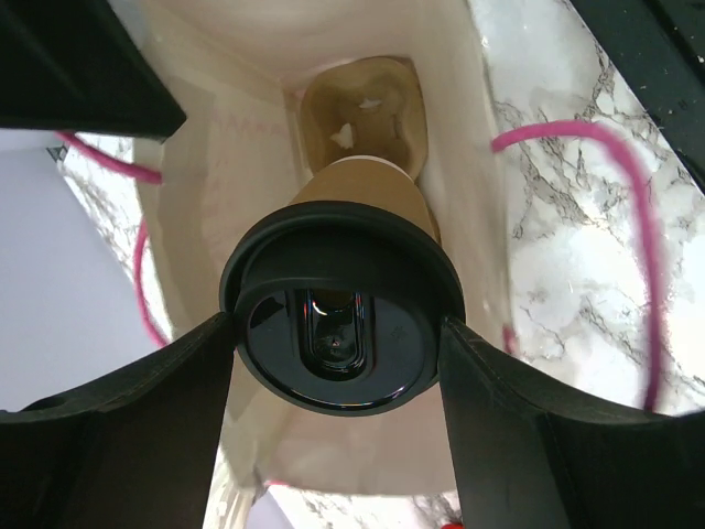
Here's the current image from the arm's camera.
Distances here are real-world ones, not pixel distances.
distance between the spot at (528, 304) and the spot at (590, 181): 121 mm
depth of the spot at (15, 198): 678 mm
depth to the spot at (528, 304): 396 mm
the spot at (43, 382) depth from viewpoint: 593 mm
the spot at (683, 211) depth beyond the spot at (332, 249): 185 mm
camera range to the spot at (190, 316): 186 mm
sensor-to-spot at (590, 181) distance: 338 mm
